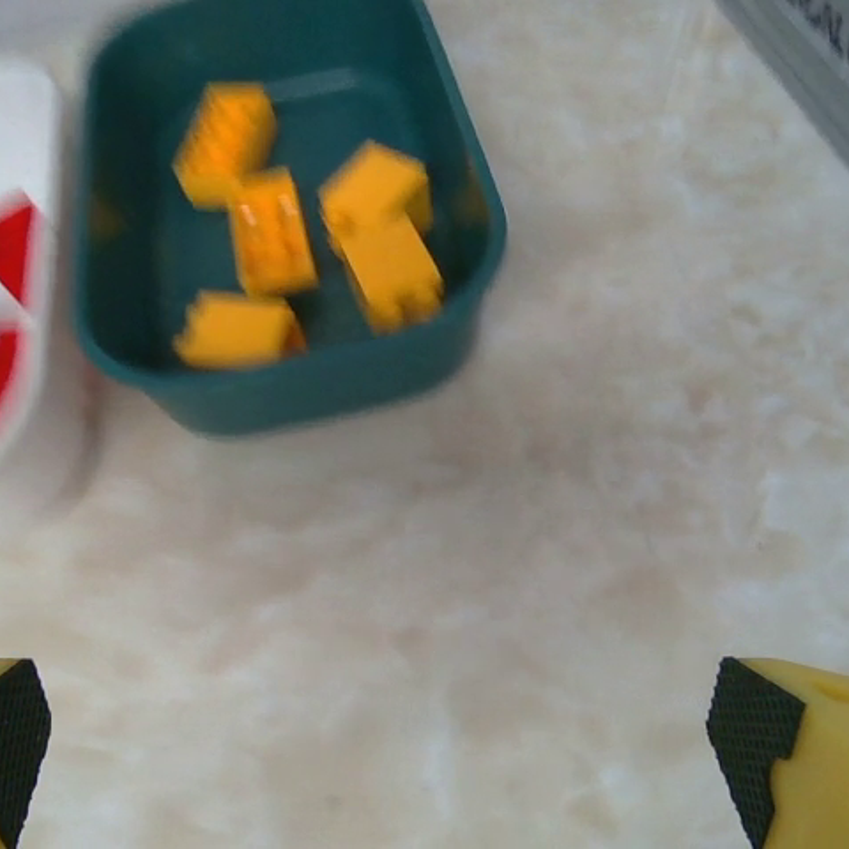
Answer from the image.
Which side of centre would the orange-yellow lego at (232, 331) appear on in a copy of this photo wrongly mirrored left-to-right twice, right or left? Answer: left
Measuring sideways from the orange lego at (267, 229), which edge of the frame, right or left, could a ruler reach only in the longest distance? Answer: right
